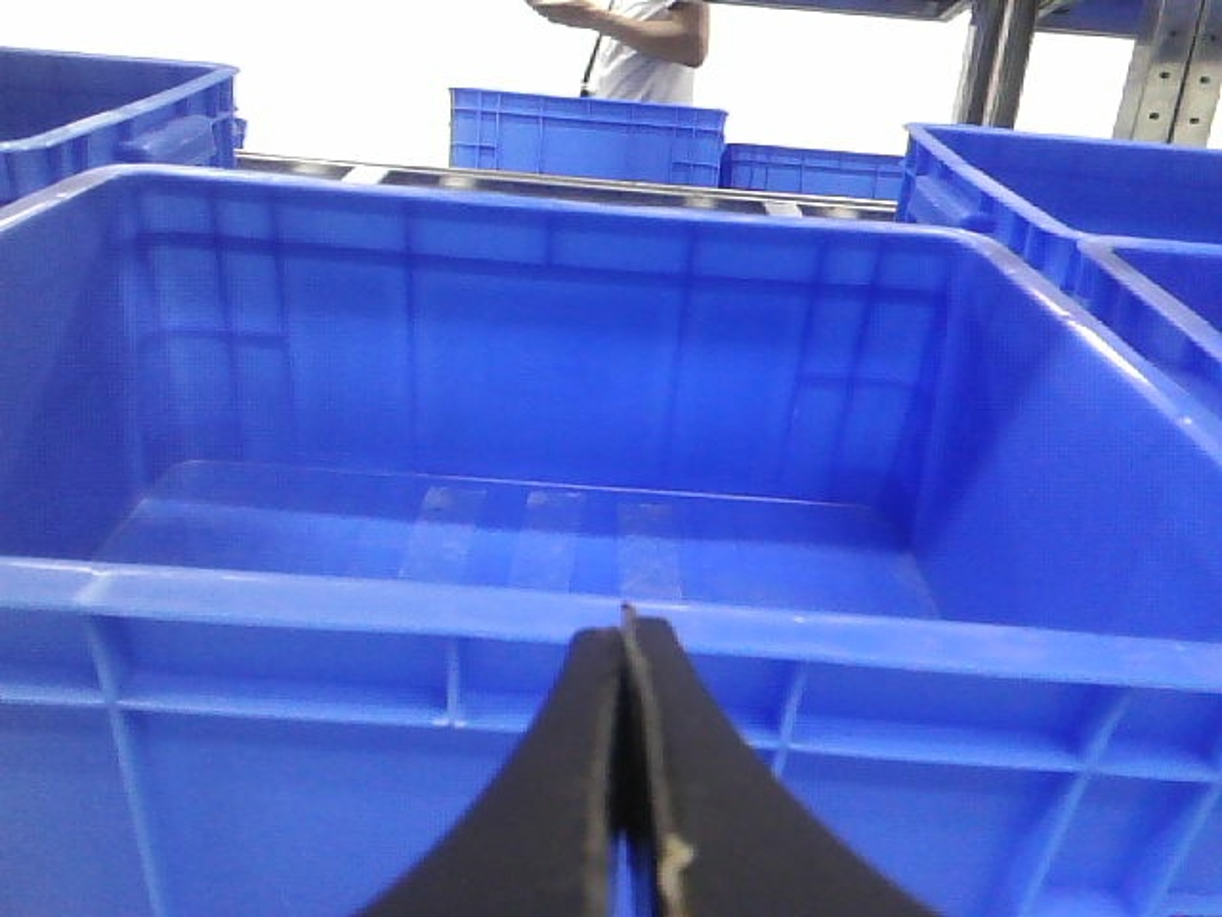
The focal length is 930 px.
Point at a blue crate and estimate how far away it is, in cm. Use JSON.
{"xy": [516, 132], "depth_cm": 113.6}
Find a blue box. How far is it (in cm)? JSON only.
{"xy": [104, 125], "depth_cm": 50.0}
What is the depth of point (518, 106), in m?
1.13
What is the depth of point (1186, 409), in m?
0.28
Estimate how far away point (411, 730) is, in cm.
19.5
